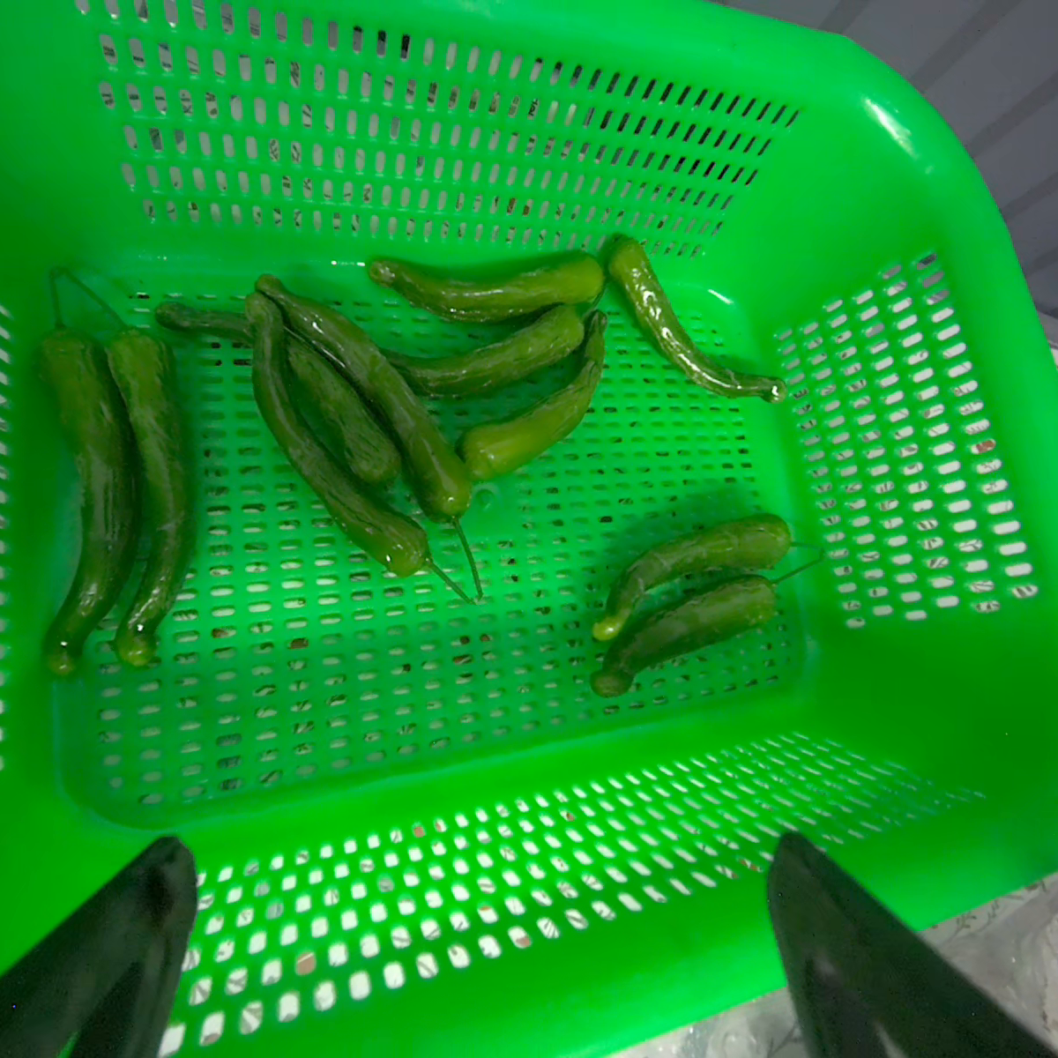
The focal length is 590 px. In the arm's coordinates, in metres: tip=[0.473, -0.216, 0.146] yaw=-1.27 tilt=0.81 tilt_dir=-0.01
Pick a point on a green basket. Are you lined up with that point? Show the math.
Green basket: pixel (958, 184)
Going straight down, the gripper lands at: (369, 785)
Error right in the picture ≈ 0.199 m
Error up in the picture ≈ 0.201 m
Picture right, in the arm's axes = (cos(yaw), sin(yaw)) = (cos(-1.27), sin(-1.27)) = (0.296, -0.955)
Picture up, in the arm's axes = (-sin(yaw), cos(yaw)) = (0.955, 0.296)
Move = error right * picture right + error up * picture up = 0.199 * (0.296, -0.955) + 0.201 * (0.955, 0.296) = (0.251, -0.131) m
Goal = tip + move = (0.473, -0.216) + (0.251, -0.131) = (0.724, -0.347) m
Distance to move = sqrt(0.251^2 + (-0.131)^2) = 0.283 m
Lined up (within 0.02 m)? 0.283 >= 0.02, so no
